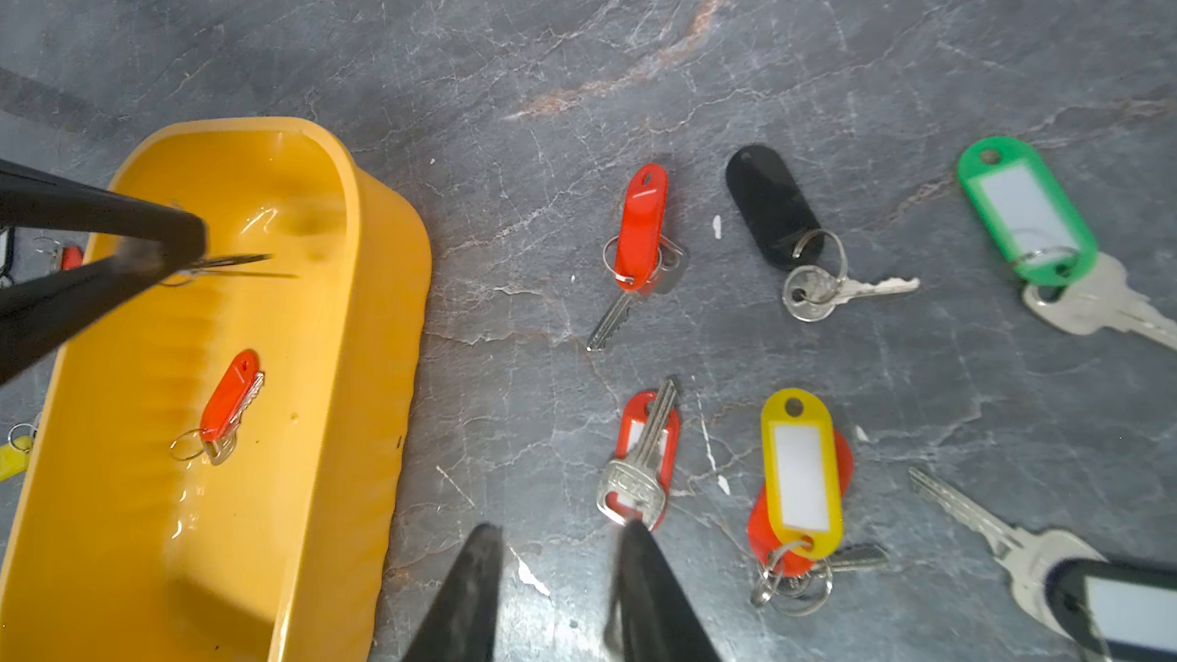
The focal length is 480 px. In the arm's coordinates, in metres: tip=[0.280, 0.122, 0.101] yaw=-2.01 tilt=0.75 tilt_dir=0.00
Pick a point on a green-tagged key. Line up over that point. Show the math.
Green-tagged key: at (1033, 221)
Going straight down, the gripper lands at: (651, 454)
Error right in the image ≈ 0.123 m
Error up in the image ≈ 0.073 m
Image right, in the arm's axes = (cos(yaw), sin(yaw)) = (cos(-2.01), sin(-2.01)) = (-0.425, -0.905)
Image up, in the arm's axes = (-sin(yaw), cos(yaw)) = (0.905, -0.425)
Move = error right × image right + error up × image up = 0.123 × (-0.425, -0.905) + 0.073 × (0.905, -0.425) = (0.014, -0.142) m
Target = tip + move = (0.280, 0.122) + (0.014, -0.142) = (0.294, -0.020) m
Distance to move = √(0.014² + (-0.142)²) = 0.143 m
Lined up before the move (within 0.02 m)? 0.143 ≥ 0.02, so no
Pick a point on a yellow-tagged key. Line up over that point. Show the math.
Yellow-tagged key: at (797, 421)
Going straight down, the gripper lands at: (651, 454)
Error right in the image ≈ 0.051 m
Error up in the image ≈ 0.014 m
Image right, in the arm's axes = (cos(yaw), sin(yaw)) = (cos(-2.01), sin(-2.01)) = (-0.425, -0.905)
Image up, in the arm's axes = (-sin(yaw), cos(yaw)) = (0.905, -0.425)
Move = error right × image right + error up × image up = 0.051 × (-0.425, -0.905) + 0.014 × (0.905, -0.425) = (-0.009, -0.052) m
Target = tip + move = (0.280, 0.122) + (-0.009, -0.052) = (0.271, 0.070) m
Distance to move = √((-0.009)² + (-0.052)²) = 0.053 m
Lined up before the move (within 0.02 m)? 0.053 ≥ 0.02, so no
